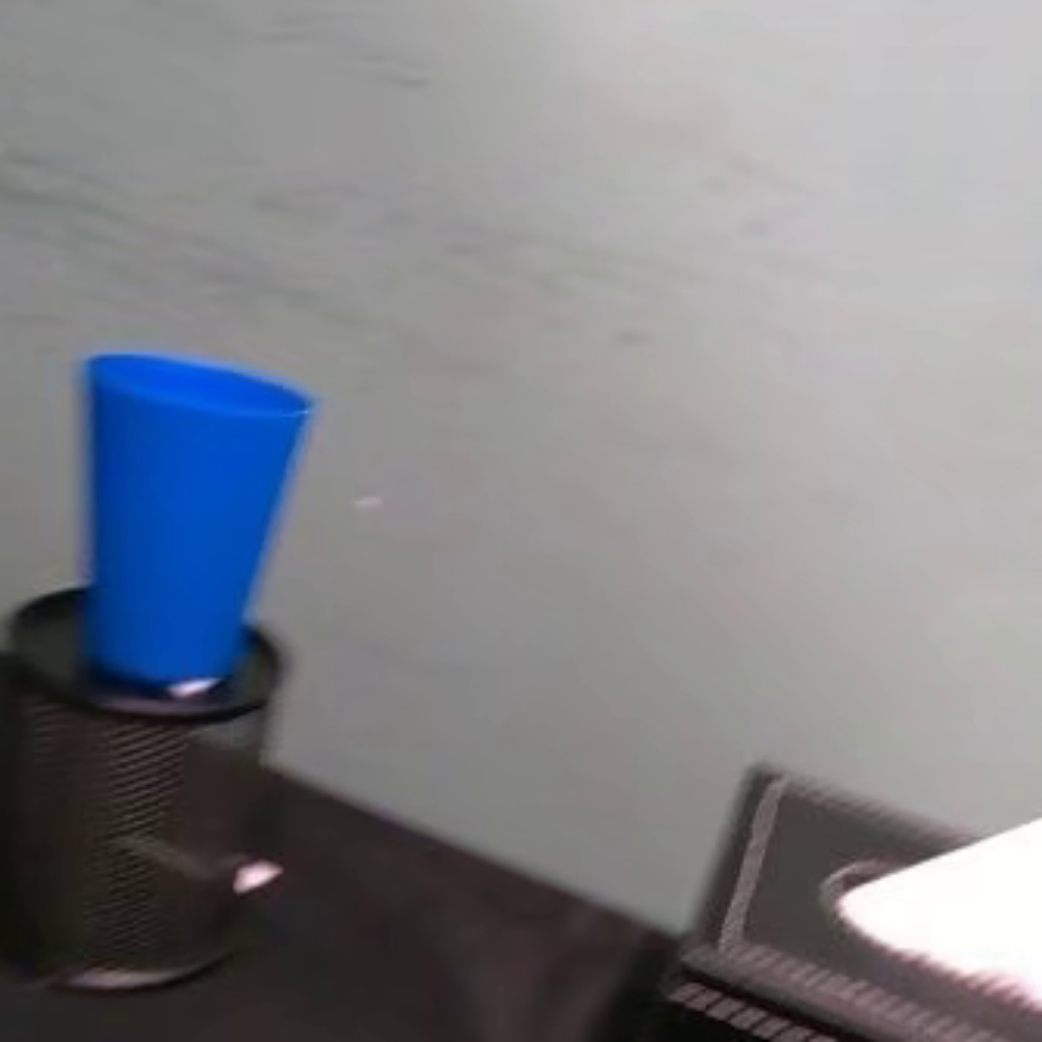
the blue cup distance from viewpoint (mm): 311
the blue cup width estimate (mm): 49
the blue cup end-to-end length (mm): 94
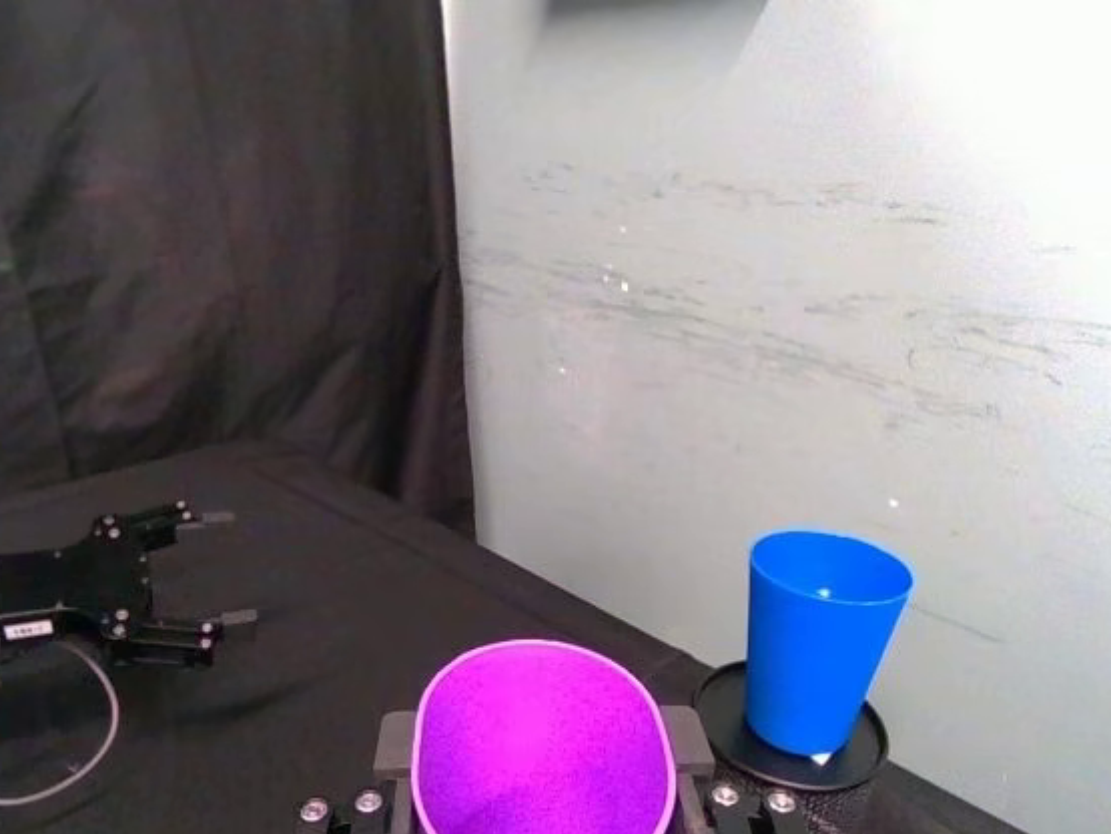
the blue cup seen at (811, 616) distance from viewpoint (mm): 301
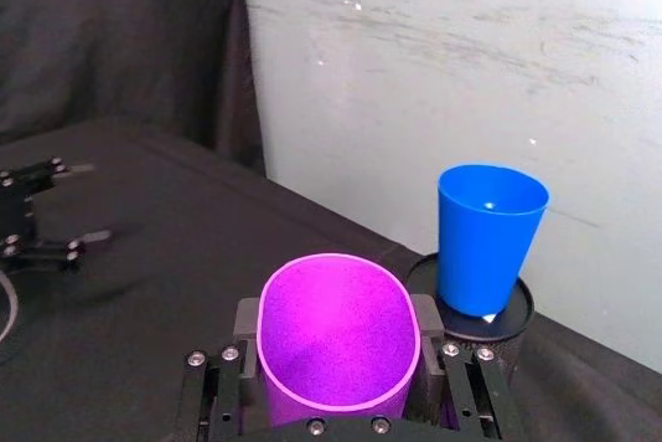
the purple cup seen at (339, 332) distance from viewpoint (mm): 172
